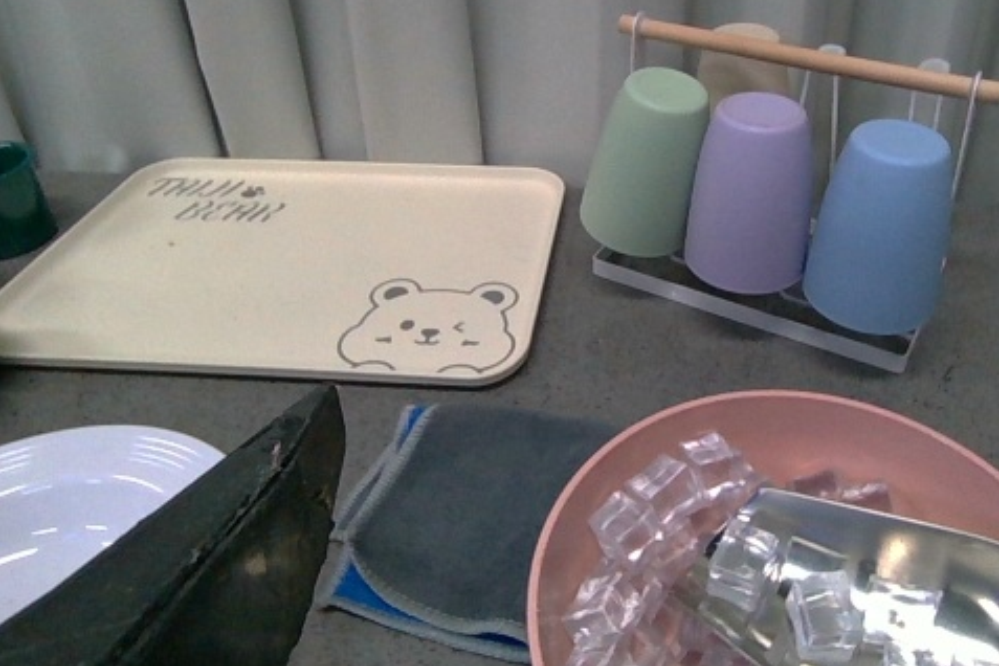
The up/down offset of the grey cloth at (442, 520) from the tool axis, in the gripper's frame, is 27.0cm down.
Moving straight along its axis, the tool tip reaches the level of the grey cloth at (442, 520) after 20.8cm.
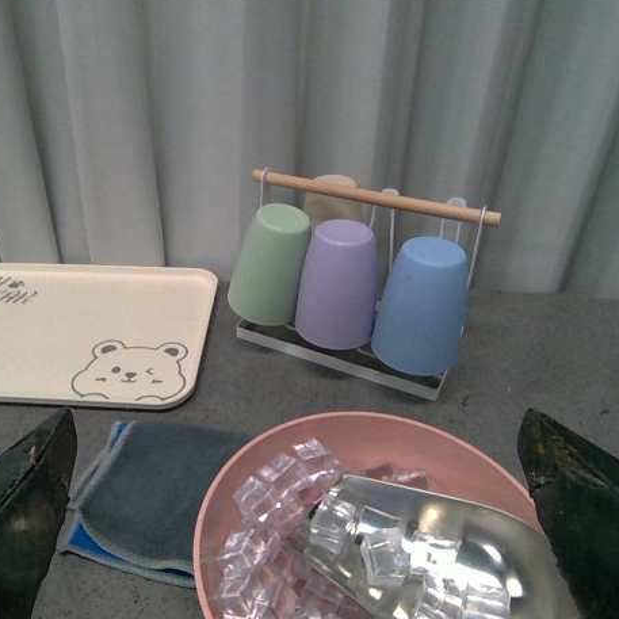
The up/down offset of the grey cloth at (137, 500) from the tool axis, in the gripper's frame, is 27.0cm down.
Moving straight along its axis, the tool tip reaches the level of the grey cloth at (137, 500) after 20.4cm.
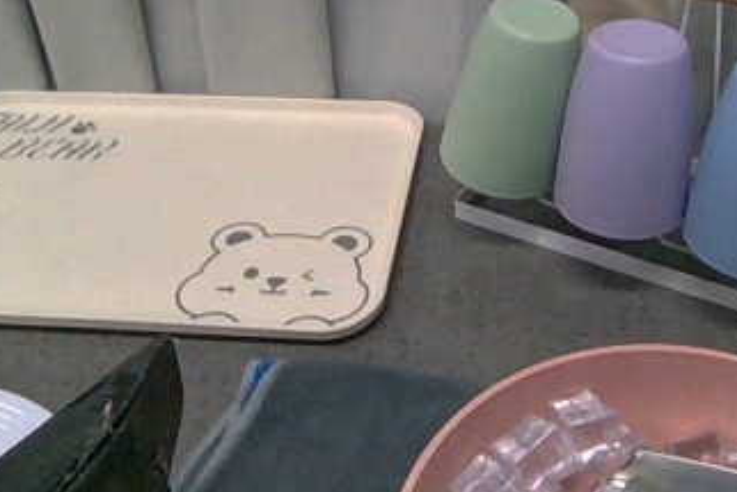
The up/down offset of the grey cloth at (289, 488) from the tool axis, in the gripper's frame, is 27.0cm down.
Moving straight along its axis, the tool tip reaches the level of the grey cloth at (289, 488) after 20.7cm.
